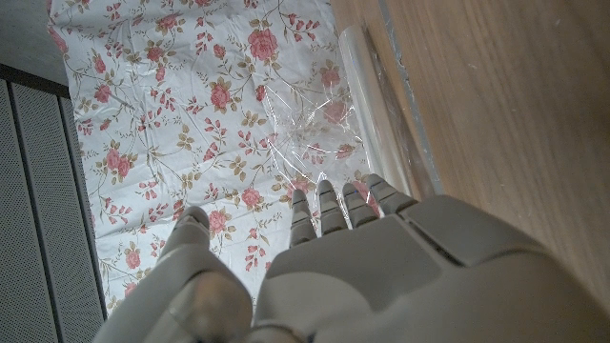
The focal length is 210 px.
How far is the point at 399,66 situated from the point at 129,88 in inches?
30.45

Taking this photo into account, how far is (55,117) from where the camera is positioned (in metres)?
1.22

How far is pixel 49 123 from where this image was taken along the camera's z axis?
1190 millimetres

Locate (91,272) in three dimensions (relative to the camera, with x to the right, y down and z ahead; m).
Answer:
(-1.088, 0.457, 1.105)

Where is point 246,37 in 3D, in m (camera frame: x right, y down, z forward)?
(-0.153, -0.363, 0.604)

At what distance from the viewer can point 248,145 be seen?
0.60 meters

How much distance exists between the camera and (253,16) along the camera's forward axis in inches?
23.61

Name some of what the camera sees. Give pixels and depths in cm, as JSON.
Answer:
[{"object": "roll", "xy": [367, 105], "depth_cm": 30.2}]

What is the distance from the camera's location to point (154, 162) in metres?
0.63

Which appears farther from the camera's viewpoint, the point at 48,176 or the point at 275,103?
the point at 48,176

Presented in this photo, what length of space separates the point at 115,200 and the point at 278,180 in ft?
1.67

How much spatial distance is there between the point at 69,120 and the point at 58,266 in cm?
77.7

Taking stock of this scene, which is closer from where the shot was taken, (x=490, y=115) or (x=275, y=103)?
(x=490, y=115)

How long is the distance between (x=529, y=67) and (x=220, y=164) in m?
0.61

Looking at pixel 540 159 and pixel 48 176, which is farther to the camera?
pixel 48 176

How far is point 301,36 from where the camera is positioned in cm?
58.2

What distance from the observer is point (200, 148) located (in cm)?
61.7

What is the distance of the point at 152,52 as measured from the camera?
63.5cm
